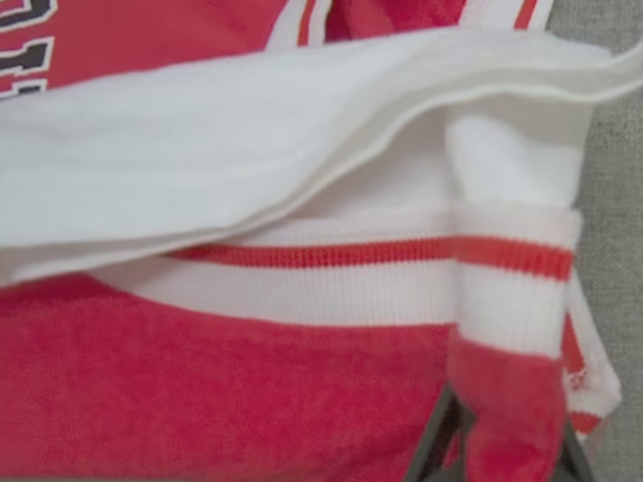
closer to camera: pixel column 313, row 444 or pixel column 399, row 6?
pixel column 313, row 444
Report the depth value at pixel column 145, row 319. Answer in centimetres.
13.5
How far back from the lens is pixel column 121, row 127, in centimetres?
12.7
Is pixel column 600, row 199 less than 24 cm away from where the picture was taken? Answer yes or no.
yes
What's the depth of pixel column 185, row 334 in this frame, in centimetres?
13.2
